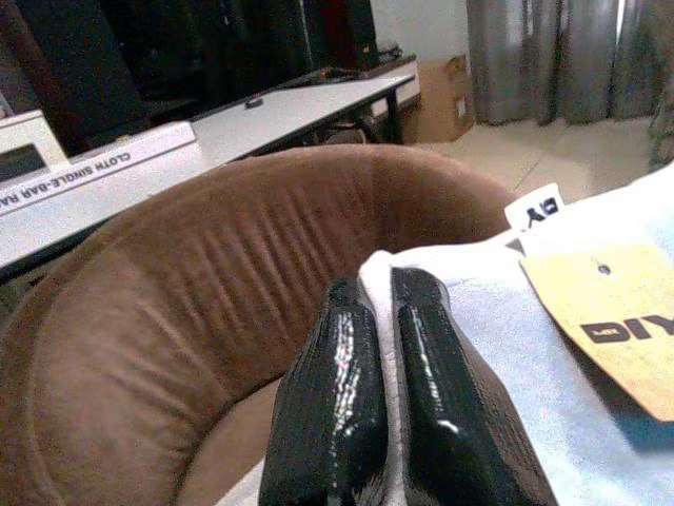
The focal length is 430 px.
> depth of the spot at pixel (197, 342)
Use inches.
Looks like 28.0 inches.
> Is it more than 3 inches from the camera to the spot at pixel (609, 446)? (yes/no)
yes
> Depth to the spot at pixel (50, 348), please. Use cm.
Its depth is about 56.7 centimetres.
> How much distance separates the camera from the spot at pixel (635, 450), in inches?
That's 4.3 inches.
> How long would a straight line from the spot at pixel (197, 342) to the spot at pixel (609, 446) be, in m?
roughly 0.680 metres
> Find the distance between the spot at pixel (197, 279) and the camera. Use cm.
72.0 centimetres.
